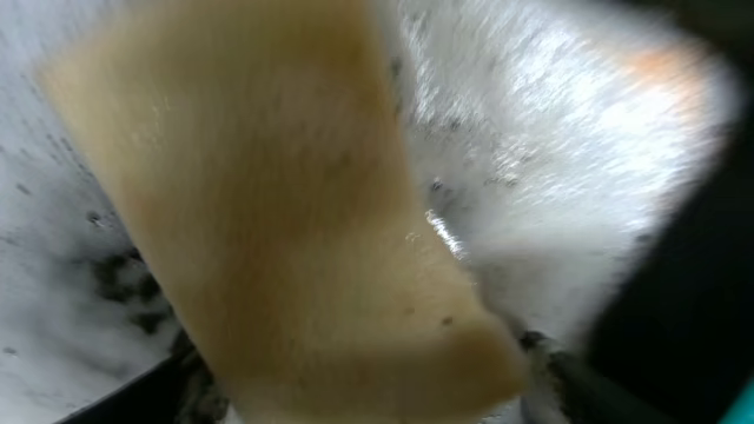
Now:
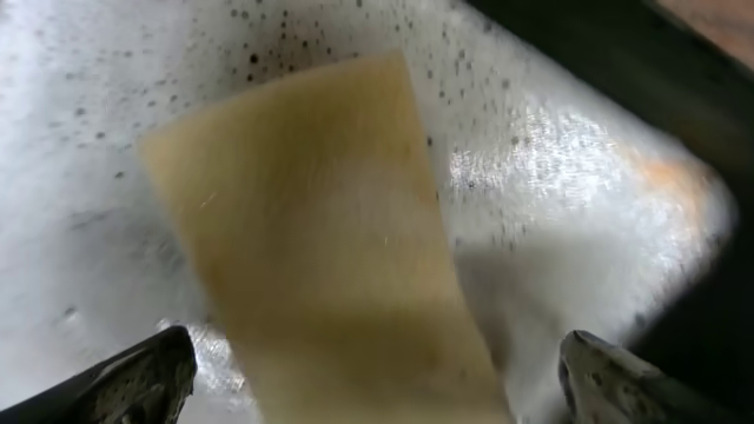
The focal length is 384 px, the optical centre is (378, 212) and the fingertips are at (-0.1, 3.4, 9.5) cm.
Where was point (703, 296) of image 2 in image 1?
[716, 196]
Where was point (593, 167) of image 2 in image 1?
[572, 72]
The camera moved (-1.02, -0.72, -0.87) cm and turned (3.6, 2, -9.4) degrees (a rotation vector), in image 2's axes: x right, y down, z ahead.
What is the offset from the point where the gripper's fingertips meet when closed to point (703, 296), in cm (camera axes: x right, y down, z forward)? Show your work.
Same point in image 1: (716, 196)
Lens distortion: small
With the camera's turn undone = (716, 196) rotated by (-3.6, -2, 9.4) degrees = (690, 273)
Parallax in y = 273 − 296 = -23 px
Pixels from centre = 273 − 212 = 61 px
Depth = (focal length × move down − pixels from centre × move ahead) / parallax = (384 × (-0.72) − 61 × (-0.87)) / (-23) = (-276.48 − (-53.07)) / (-23) = -223.41 / (-23) = 9.7 cm
Right of the camera = (x − centre x) × depth / focal length = (703 − 378) × 9.7 / 384 = 8.2 cm
Down from the camera = (y − centre y) × depth / focal length = (296 − 212) × 9.7 / 384 = 2.1 cm
From the fingertips = (right, down, depth) − fingertips = (8.2, 2.1, 9.7) − (-0.1, 3.4, 9.5) = (8.3, -1.3, 0.2) cm
Between the fingers? no
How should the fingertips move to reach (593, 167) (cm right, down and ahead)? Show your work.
Same point in image 1: (572, 72)
Lens distortion: small
With the camera's turn undone = (572, 72) rotated by (-3.6, -2, 9.4) degrees = (570, 132)
Parallax in y = 132 − 167 = -35 px
Pixels from centre = 132 − 212 = -80 px
Depth = (focal length × move down − pixels from centre × move ahead) / parallax = (384 × (-0.72) − (-80) × (-0.87)) / (-35) = (-276.48 − 69.6) / (-35) = -346.08 / (-35) = 9.9 cm
Right of the camera = (x − centre x) × depth / focal length = (593 − 378) × 9.9 / 384 = 5.5 cm
Down from the camera = (y − centre y) × depth / focal length = (167 − 212) × 9.9 / 384 = -1.2 cm
From the fingertips = (right, down, depth) − fingertips = (5.5, -1.2, 9.9) − (-0.1, 3.4, 9.5) = (5.6, -4.6, 0.4) cm
Between the fingers? no
